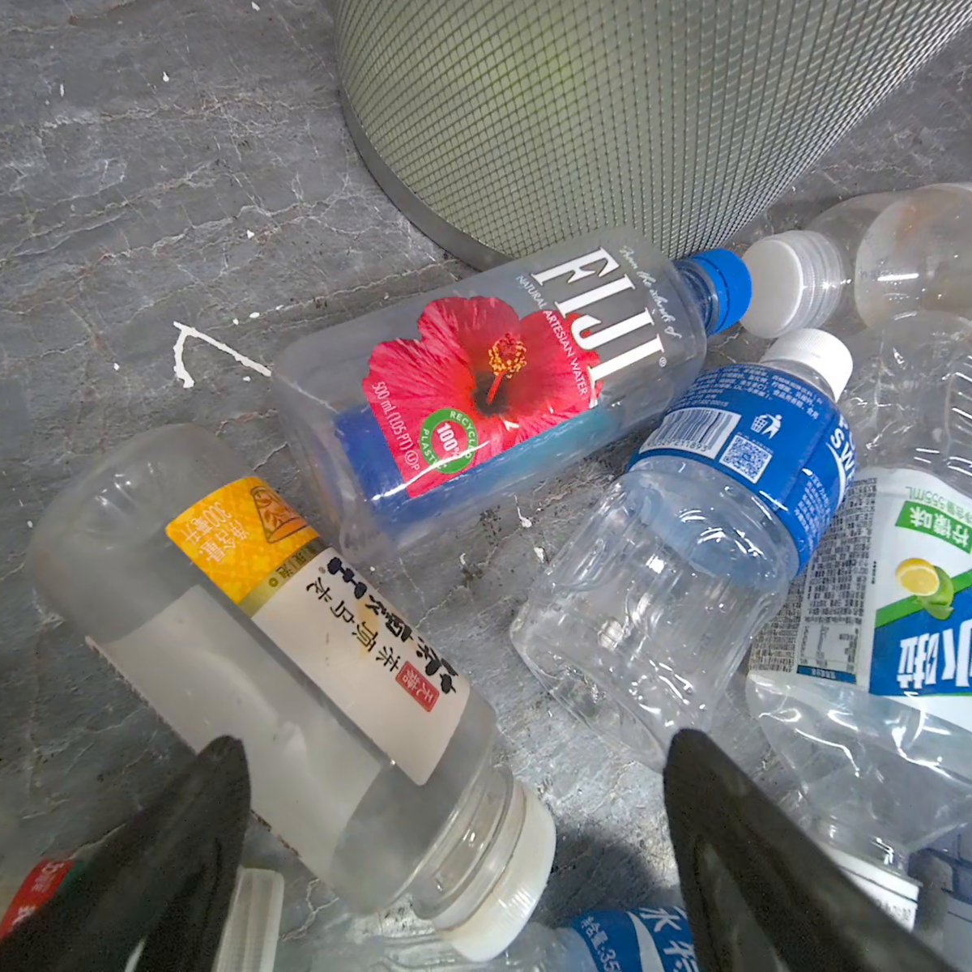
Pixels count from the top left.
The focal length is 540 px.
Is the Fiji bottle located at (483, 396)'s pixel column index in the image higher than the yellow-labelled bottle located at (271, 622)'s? Yes.
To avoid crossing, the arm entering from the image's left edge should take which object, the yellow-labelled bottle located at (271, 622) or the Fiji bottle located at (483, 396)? The yellow-labelled bottle.
